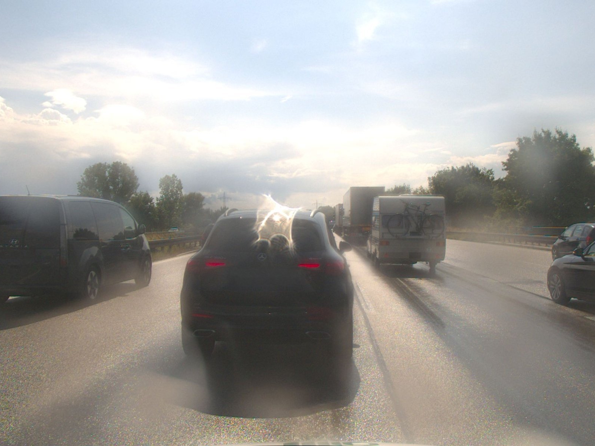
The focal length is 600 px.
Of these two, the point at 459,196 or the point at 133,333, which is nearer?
the point at 133,333

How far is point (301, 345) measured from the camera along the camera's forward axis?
5793mm

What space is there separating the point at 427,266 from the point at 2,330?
45.1 ft

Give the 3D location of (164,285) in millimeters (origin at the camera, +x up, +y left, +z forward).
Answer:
(-1457, 3278, 14781)

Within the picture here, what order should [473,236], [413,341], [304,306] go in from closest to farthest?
1. [304,306]
2. [413,341]
3. [473,236]

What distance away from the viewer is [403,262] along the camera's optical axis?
1968cm

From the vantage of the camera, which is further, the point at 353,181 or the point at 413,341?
the point at 353,181

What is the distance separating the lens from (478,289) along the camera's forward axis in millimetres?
14121

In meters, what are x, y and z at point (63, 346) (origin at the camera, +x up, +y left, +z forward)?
(-1.41, 2.81, 7.21)

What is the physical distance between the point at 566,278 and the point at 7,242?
1025cm

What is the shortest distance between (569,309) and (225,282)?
761 centimetres

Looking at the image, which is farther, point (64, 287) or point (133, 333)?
point (64, 287)

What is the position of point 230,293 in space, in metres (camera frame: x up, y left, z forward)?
(-0.66, 0.66, 5.90)

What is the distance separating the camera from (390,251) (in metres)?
19.2

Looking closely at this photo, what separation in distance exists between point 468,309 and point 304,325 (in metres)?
5.84

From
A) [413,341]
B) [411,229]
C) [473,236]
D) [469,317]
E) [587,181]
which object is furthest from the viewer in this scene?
[473,236]

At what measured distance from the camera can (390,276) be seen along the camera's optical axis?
19388 millimetres

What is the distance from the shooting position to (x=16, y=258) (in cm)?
1003

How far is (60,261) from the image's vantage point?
32.4 feet

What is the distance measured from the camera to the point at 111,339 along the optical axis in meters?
7.83

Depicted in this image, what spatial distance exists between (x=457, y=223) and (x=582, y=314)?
6727 cm

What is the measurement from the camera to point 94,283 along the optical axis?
11284 mm

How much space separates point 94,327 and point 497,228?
176ft
